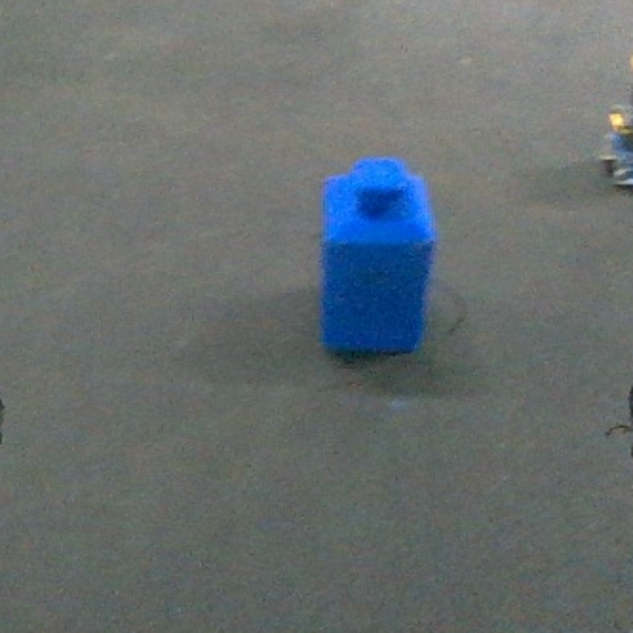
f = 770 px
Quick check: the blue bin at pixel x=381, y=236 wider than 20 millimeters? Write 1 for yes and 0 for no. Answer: 1
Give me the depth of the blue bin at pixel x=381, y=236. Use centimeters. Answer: 32.4 centimeters
